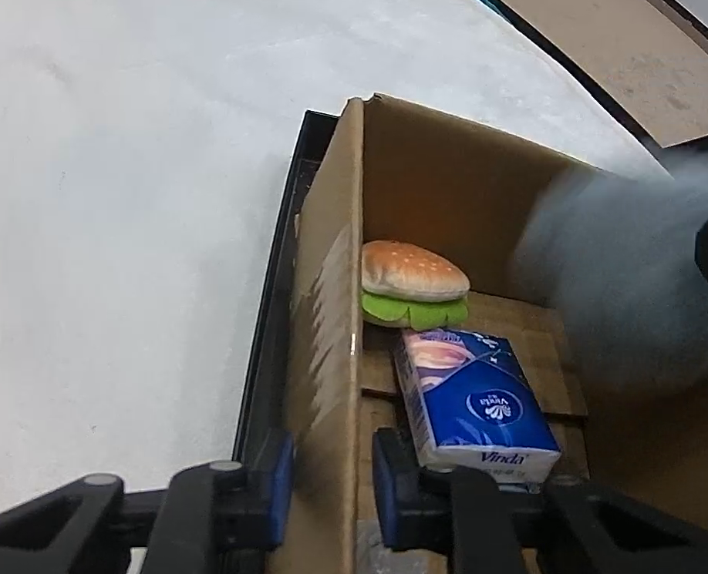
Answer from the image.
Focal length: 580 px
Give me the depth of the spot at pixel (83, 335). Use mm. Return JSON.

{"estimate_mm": 241}

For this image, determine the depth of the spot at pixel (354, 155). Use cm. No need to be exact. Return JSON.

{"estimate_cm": 19}

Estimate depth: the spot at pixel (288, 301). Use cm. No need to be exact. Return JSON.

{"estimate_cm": 24}

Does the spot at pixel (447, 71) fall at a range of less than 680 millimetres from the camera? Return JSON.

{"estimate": true}

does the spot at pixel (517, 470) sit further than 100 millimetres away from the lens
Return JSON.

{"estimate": true}

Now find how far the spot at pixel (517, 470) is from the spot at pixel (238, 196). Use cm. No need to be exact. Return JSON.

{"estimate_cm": 21}

